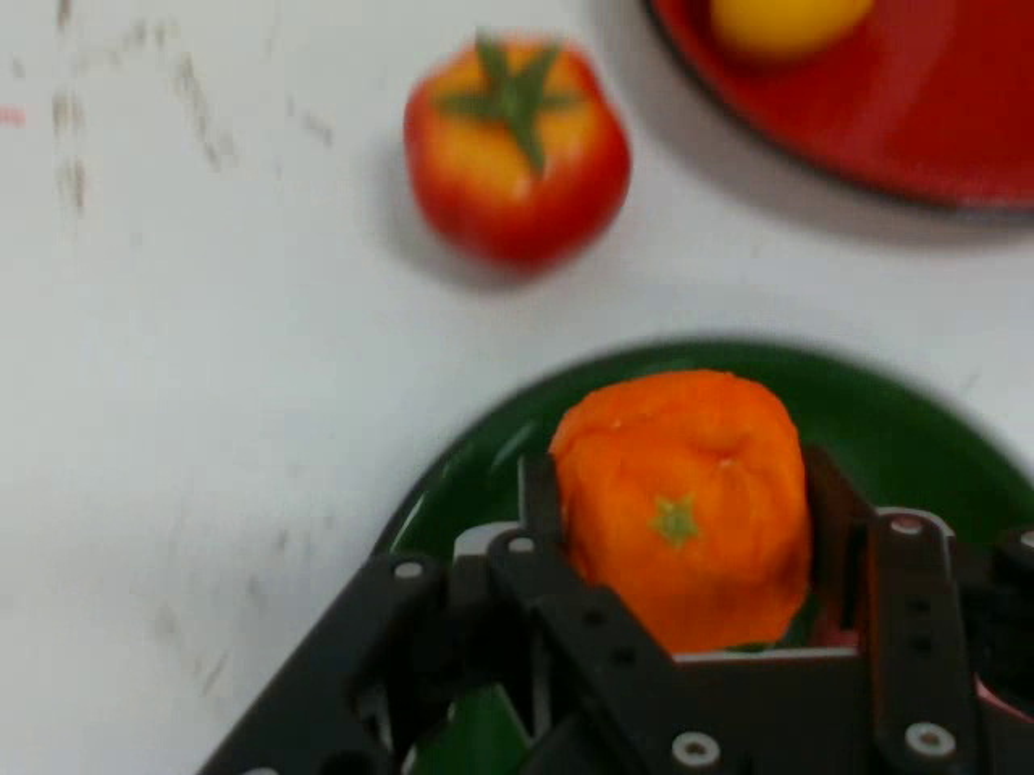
The breadth of the tomato seen at (x=512, y=144) is about 6.4 centimetres.
A string stretched from the orange fruit seen at (x=685, y=501) to the green plate seen at (x=923, y=436) would measure 14.2 centimetres.
The picture puts the orange fruit seen at (x=685, y=501) at a depth of 16.7 centimetres.
